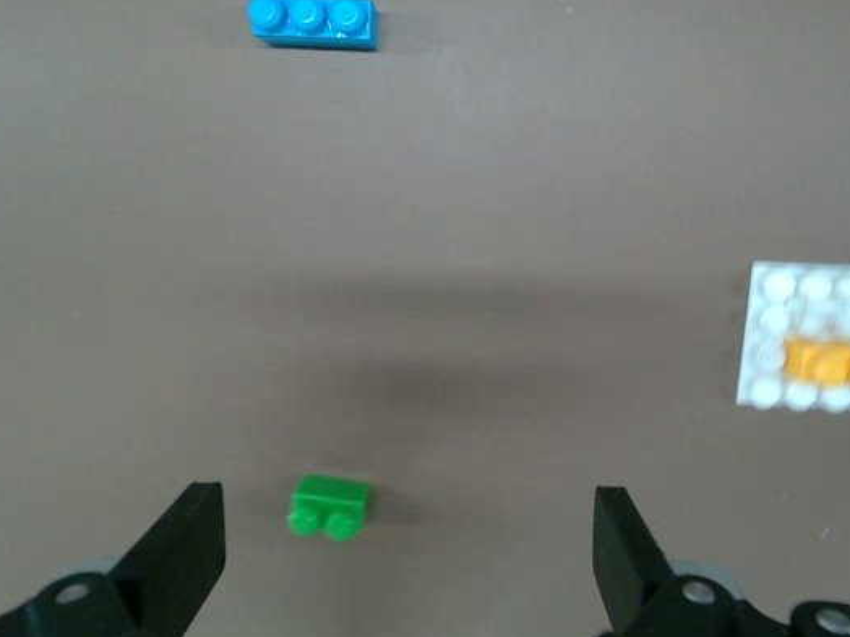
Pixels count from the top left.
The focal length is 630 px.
1. The green two-stud brick at (325,503) is fixed in place; which horizontal direction should the yellow block at (815,362) be shifted to reach it?
left
2. For a robot that picked up the yellow block at (815,362), which way would it carry it to reach the blue three-stud brick at (286,20), left or right in the frame?
left
3. If the robot picked up the green two-stud brick at (325,503), which way would it have to carry it in the image to reach the yellow block at (815,362), down or up?
up
4. Is the green two-stud brick at (325,503) more than 30 mm wide from edge to edge?
Yep
5. Which direction on screen, down or up, brings the blue three-stud brick at (286,20) to the yellow block at (815,362)?
down
